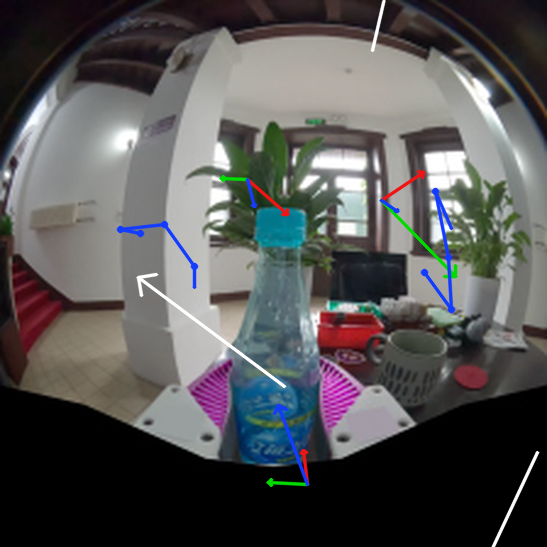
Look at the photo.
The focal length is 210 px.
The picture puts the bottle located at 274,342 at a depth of 9.6cm.
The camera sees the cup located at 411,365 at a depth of 19.8cm.
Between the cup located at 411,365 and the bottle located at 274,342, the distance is 20.9cm.
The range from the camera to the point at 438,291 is 253.8cm.
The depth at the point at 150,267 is 102.6cm.
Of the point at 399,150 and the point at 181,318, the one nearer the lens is the point at 181,318.
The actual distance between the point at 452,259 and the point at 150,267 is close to 354.5cm.
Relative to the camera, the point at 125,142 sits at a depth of 222.6cm.
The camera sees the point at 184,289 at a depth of 116.5cm.
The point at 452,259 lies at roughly 229.3cm from the camera.
